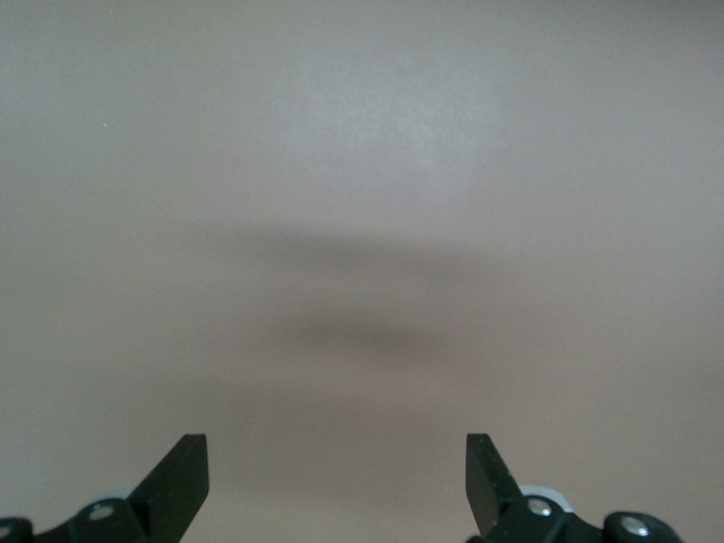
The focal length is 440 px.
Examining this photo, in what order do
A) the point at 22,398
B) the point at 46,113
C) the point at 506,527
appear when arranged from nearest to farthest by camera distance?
the point at 506,527, the point at 46,113, the point at 22,398

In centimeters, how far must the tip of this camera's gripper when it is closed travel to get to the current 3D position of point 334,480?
41.1

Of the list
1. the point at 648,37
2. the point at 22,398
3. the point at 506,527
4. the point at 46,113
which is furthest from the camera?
the point at 22,398

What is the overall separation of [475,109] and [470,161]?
5.0 cm

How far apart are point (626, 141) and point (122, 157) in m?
0.515

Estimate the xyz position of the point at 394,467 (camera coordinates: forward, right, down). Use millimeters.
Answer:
(523, 34, 229)

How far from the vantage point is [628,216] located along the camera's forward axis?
17.65 inches

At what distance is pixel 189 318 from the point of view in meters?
0.492

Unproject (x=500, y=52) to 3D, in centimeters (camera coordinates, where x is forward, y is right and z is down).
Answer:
(41.9, 13.0, -21.6)

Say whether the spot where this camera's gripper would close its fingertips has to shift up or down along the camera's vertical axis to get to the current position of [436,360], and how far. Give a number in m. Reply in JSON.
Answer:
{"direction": "down", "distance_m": 0.032}

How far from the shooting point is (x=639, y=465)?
20.06 inches

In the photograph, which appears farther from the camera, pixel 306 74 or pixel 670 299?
pixel 670 299

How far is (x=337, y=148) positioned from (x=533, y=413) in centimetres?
36.6

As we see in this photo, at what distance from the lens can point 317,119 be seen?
0.440 meters

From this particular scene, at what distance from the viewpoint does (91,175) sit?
0.462 meters

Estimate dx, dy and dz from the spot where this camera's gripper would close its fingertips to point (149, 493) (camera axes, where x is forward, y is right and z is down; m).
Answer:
(-0.050, -0.046, -0.005)

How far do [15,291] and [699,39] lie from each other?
2.480 feet

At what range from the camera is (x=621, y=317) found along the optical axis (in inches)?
18.57

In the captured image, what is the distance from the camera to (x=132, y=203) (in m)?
0.467

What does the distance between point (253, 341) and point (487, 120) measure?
0.341 meters

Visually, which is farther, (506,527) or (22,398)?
(22,398)

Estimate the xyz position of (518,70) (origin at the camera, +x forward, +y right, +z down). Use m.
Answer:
(0.422, 0.149, -0.200)

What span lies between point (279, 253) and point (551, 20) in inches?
13.81

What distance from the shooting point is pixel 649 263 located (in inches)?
18.02

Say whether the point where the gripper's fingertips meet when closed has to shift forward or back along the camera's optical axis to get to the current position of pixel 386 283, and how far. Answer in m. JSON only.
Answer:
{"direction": "forward", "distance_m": 0.310}

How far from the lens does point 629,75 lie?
41.9 cm
